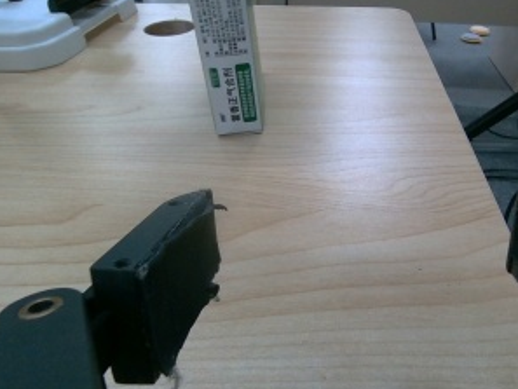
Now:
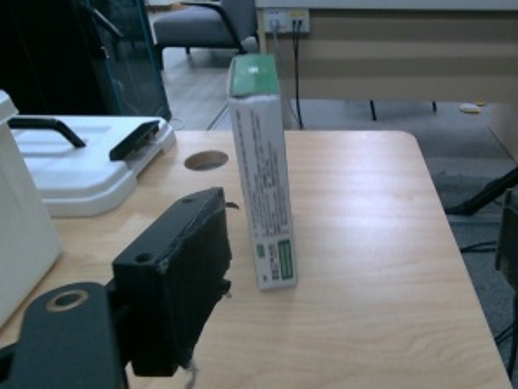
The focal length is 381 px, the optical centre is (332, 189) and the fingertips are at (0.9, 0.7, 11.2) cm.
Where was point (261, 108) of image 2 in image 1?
out of view
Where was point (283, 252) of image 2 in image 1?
[242, 81]
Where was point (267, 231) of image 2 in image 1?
[221, 48]
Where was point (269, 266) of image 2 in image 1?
[227, 100]
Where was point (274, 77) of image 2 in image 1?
out of view
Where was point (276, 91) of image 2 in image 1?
out of view
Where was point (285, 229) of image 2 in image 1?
[243, 48]
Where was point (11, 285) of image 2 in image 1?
out of view
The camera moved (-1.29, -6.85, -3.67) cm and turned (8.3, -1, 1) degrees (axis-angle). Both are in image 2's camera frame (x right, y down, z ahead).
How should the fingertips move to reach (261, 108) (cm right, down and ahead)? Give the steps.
Match in image 1: out of view, so can't triangulate
Depth by eye ≈ 19.6 cm
Right of the camera = (x - centre x) * depth / focal length = (261 - 332) * 19.6 / 381 = -3.7 cm
Down from the camera = (y - centre y) * depth / focal length = (108 - 189) * 19.6 / 381 = -4.2 cm
Offset = (right, down, depth) - fingertips = (-3.7, -4.2, 19.6) - (0.9, 0.7, 11.2) = (-4.6, -4.9, 8.4) cm
Between the fingers? no
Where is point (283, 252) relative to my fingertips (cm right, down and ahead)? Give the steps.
Match in image 1: (242, 81)
Lens distortion: small
Without the rotation = (242, 81) rotated by (-8.3, 1, -1) degrees = (250, 140)
Parallax in y = 140 - 252 = -112 px
Pixels from centre = 140 - 189 = -49 px
Depth = (focal length * move down - pixels from centre * move ahead) / parallax = (381 * (-6.85) - (-49) * (-3.67)) / (-112) = (-2609.85 - 179.83) / (-112) = -2789.68 / (-112) = 24.9 cm
Right of the camera = (x - centre x) * depth / focal length = (283 - 332) * 24.9 / 381 = -3.2 cm
Down from the camera = (y - centre y) * depth / focal length = (252 - 189) * 24.9 / 381 = 4.1 cm
Offset = (right, down, depth) - fingertips = (-3.2, 4.1, 24.9) - (0.9, 0.7, 11.2) = (-4.1, 3.4, 13.7) cm
Between the fingers? no
